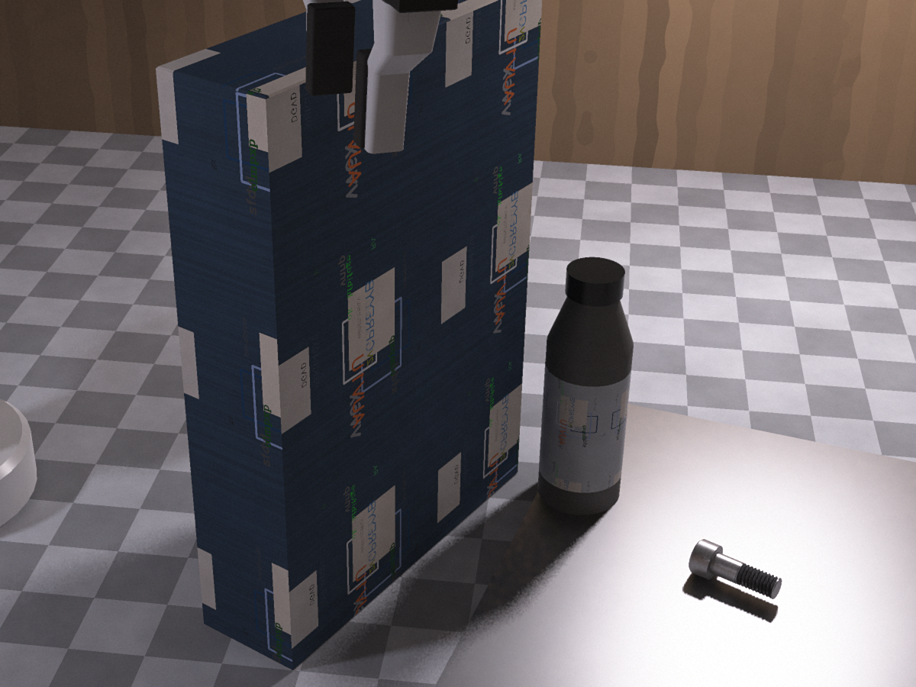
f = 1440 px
Query: Checking: how far is the bolt at pixel (731, 569) from the bottle at pixel (586, 391)? Answer in cm. Answer in JSON.
Result: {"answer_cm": 11.6}
Query: What is the range offset of pixel (97, 479) behind the box at pixel (346, 312)? Answer in cm. Answer in JSON.
Result: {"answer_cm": 18.3}
Query: What's the distance to the bolt at pixel (731, 569) from the camera position? Answer in cm. Answer in JSON.
Result: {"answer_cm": 72.5}
Query: What depth does the camera see the bottle at pixel (586, 391) at? Answer in cm. Answer in JSON.
Result: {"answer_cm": 74.5}
Query: Is pixel (850, 156) further away from the camera than pixel (288, 684)? Answer in JSON.
Result: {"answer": true}
Query: How far off is pixel (523, 311) from whoever took this picture? Answer in cm. Answer in JSON.
Result: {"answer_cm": 76.4}
